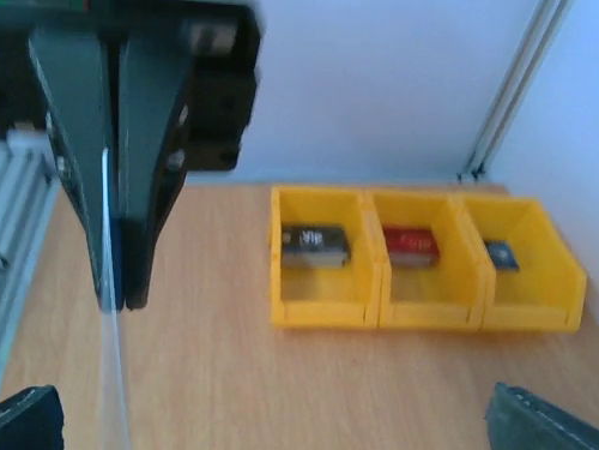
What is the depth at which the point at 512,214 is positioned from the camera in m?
0.67

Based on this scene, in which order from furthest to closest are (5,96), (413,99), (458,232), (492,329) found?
(413,99) > (458,232) > (492,329) > (5,96)

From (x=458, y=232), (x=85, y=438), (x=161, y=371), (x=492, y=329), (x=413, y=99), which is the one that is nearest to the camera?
(x=85, y=438)

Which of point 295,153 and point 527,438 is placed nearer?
point 527,438

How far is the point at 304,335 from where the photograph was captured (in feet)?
1.77

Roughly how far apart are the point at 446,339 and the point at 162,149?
1.638 ft

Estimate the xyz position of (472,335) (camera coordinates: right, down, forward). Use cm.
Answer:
(20.6, 13.2, 56.9)

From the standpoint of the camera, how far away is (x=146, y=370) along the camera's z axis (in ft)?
1.59

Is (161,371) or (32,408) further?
(161,371)

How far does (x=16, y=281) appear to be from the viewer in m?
0.54

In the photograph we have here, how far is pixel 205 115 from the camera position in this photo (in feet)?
0.61

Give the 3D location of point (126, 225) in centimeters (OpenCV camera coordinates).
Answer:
(-4.8, 0.0, 12.9)

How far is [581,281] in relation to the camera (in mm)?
560

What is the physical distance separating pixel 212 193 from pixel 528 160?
0.48 m

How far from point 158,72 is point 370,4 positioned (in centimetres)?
56.5

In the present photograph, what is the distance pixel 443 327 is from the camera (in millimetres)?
571

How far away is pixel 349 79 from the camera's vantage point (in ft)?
2.32

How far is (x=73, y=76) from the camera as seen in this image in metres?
0.13

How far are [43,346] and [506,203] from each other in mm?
601

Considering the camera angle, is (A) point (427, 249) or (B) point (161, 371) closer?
(B) point (161, 371)

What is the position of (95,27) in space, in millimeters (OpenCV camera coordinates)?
(-63, -61, 144)

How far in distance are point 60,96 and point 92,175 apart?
0.03 metres

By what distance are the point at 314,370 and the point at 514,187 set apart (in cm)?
47.2
